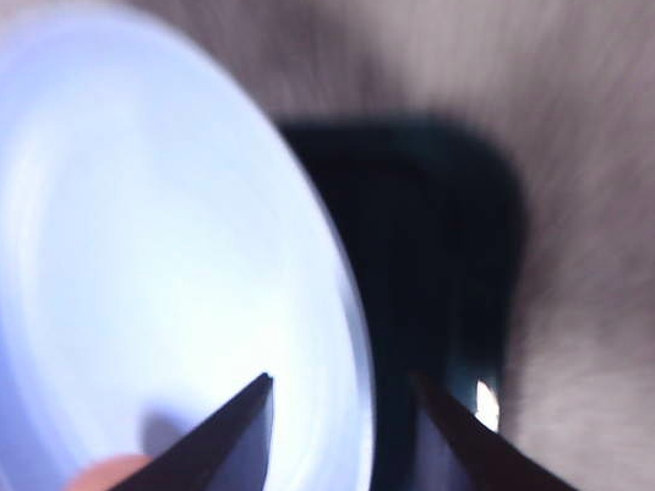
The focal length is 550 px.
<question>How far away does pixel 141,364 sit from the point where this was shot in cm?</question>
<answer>Approximately 20.4 cm.</answer>
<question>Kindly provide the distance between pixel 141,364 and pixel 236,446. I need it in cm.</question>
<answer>Approximately 12.8 cm.</answer>
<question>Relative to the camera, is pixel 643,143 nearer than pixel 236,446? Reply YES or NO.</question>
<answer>NO.</answer>
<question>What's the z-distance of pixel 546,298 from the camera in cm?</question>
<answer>Approximately 12.9 cm.</answer>
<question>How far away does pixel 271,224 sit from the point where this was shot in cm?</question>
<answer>Approximately 15.9 cm.</answer>
